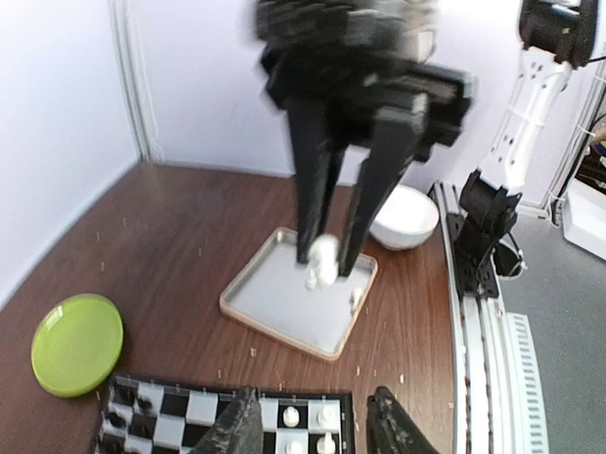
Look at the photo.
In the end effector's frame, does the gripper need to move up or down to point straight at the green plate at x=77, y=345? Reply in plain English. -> To aim directly at the green plate at x=77, y=345, the end effector must shift, in its own frame, down.
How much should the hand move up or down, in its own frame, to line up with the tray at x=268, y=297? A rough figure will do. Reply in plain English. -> The TCP, moving up or down in gripper coordinates to center on the tray at x=268, y=297, needs to go 6 inches down.
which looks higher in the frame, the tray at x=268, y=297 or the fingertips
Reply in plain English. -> In the frame, the tray at x=268, y=297 appears higher than the fingertips.
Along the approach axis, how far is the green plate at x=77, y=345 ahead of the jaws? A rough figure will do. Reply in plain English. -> Approximately 7 inches.
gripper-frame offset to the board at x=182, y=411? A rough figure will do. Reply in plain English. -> Approximately 5 inches left, 8 inches down and 5 inches forward.
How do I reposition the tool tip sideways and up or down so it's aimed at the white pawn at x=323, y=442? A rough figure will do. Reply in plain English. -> Shift it 0 inches right and 8 inches down.
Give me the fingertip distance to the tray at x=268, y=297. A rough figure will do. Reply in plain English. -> 13 inches in a straight line.
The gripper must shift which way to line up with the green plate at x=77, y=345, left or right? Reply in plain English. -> That's left.
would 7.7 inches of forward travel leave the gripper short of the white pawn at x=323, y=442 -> no
